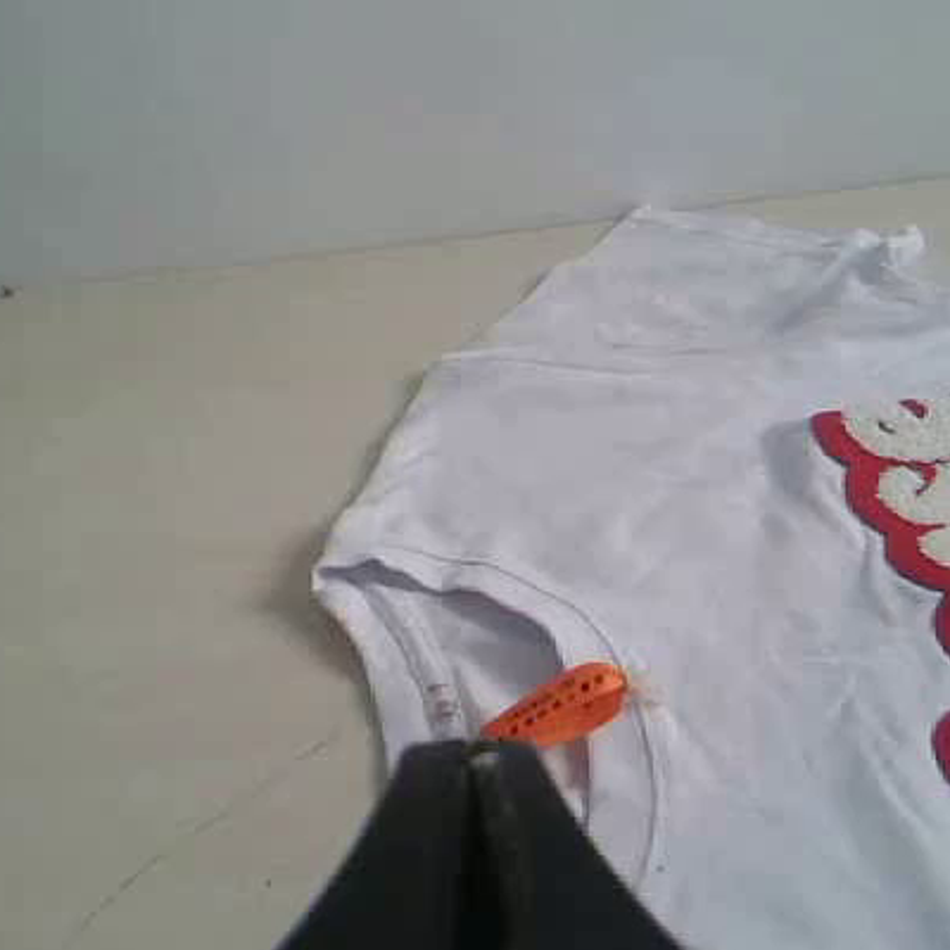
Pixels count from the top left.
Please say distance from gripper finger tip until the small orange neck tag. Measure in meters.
0.234
